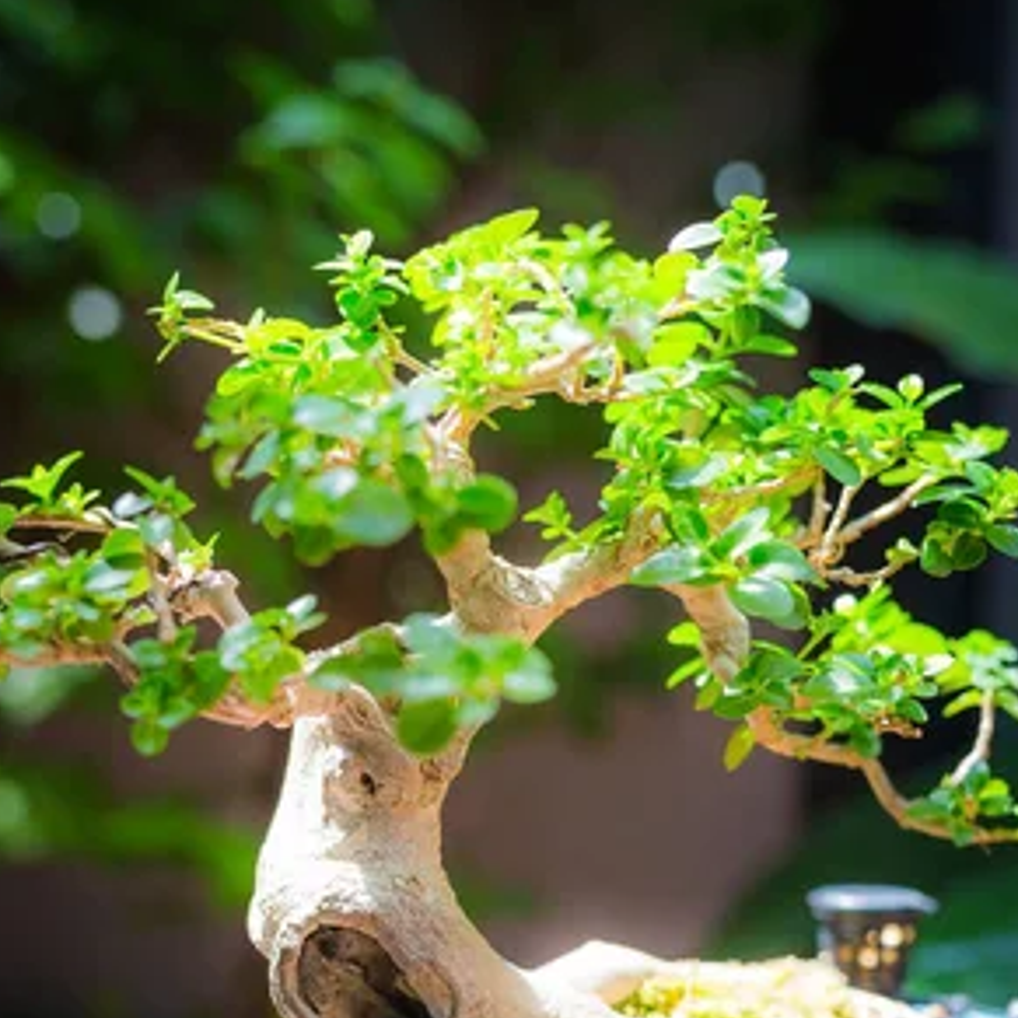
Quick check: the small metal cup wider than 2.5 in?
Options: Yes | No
No
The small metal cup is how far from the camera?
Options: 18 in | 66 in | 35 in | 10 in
35 in
